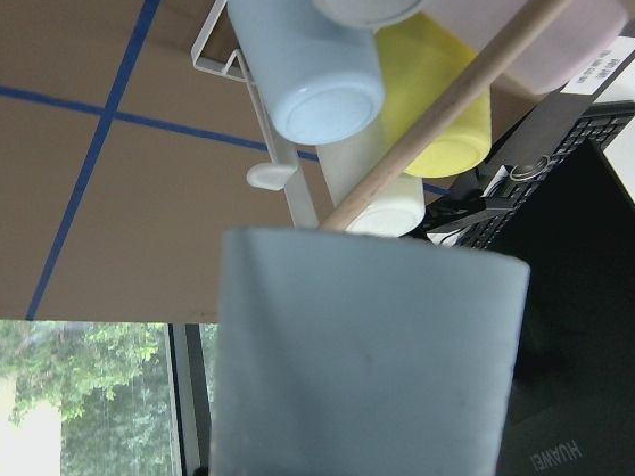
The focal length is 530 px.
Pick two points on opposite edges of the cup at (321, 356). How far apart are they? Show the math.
True size ≈ 6.2 cm
Edge pixels: (216, 350), (513, 368)
Size in the image = √((513 − 216)² + (368 − 350)²) = 298 px
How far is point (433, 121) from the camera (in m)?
0.255
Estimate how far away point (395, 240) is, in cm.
9.7
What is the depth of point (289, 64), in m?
0.238
